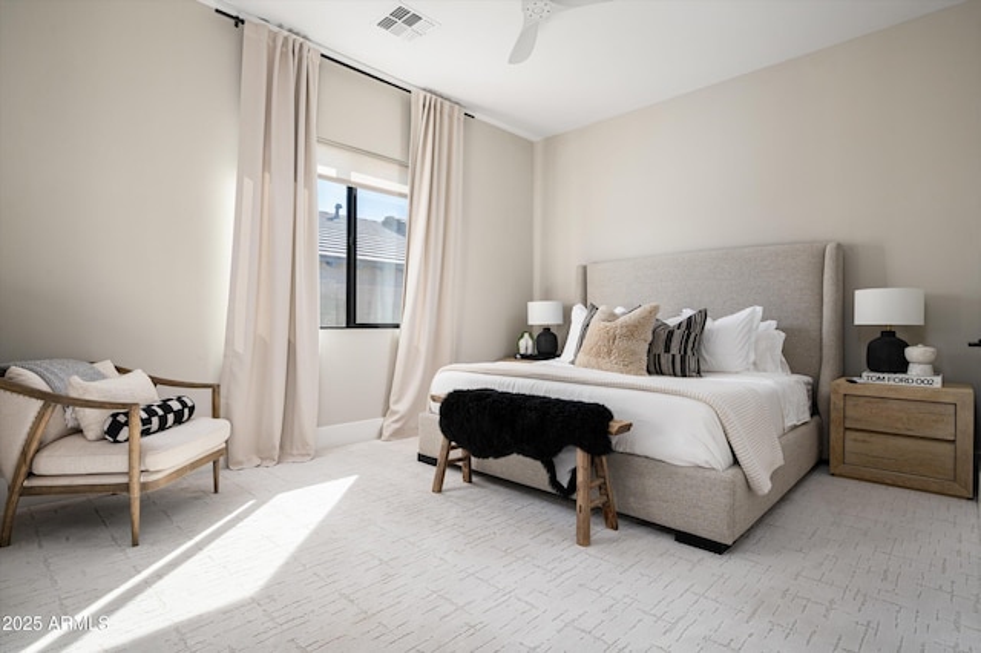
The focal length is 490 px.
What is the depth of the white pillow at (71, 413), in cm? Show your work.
Edge pixels: (113, 363), (66, 425)
Physical size ≈ 40.6 cm
Apparent size = √((113 - 66)² + (425 - 363)²) = 78 px
Depth = focal length × physical size / apparent size = 490 × 40.6 / 78 = 255.1 cm
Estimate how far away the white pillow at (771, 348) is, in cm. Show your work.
Edge pixels: (771, 329), (771, 372)
Physical size ≈ 30.9 cm
Apparent size = 372 - 329 = 43 px
Depth = focal length × physical size / apparent size = 490 × 30.9 / 43 = 352.1 cm
